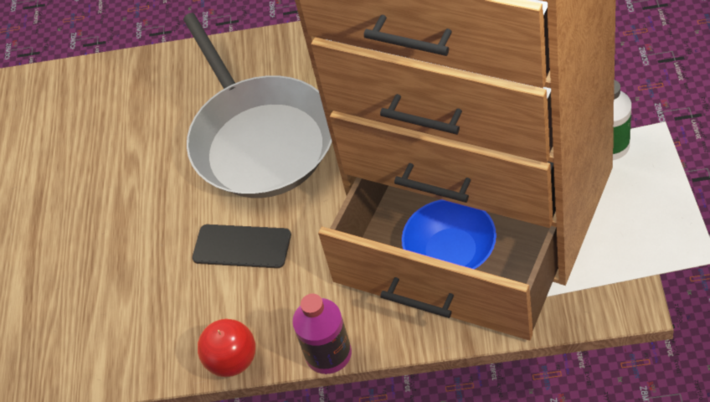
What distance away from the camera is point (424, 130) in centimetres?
164.6

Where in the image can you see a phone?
[242,245]

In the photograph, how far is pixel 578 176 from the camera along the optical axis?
5.642 ft

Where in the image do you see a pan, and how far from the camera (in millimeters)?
(255, 130), 2087 millimeters

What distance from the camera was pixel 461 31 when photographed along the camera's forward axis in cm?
145.9

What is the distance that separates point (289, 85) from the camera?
2093 mm

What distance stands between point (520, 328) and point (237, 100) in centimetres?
64.6

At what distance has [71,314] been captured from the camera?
1.931 m

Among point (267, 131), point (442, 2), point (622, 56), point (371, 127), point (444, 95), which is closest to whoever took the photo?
point (442, 2)

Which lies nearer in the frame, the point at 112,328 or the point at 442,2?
the point at 442,2

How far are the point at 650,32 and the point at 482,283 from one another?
157.0 centimetres

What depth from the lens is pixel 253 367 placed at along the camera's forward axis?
1.829 metres

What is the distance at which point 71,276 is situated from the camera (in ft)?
6.472

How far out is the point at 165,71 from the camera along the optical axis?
220.2cm

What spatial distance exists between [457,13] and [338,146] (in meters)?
0.378

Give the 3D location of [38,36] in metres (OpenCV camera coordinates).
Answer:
(-0.838, -0.436, 3.392)

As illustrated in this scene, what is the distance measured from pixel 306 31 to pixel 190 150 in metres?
0.493

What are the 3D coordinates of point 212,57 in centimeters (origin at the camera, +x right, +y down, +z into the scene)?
(-23.7, -23.9, 212.6)

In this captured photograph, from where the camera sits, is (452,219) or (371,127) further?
(452,219)
